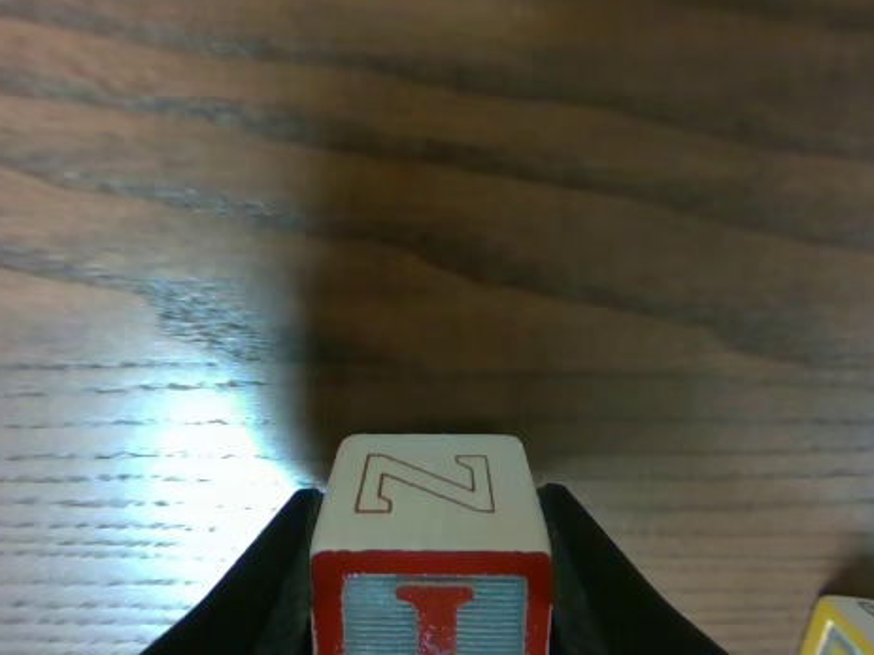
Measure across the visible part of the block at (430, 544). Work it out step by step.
Actual size ≈ 2.9 cm
Endpoints: (312, 544), (548, 544)
Size in pixels = 548 - 312 = 236 px
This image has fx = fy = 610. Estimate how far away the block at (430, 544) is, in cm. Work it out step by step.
Distance from the camera = focal length * actual size / size in pixels = 610 * 2.9 / 236 = 7.5 cm
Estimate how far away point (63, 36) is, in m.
0.09
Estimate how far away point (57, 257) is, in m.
0.10
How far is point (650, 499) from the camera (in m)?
0.11
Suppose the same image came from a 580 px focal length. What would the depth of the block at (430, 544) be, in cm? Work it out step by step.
Distance from the camera = focal length * actual size / size in pixels = 580 * 2.9 / 236 = 7.1 cm
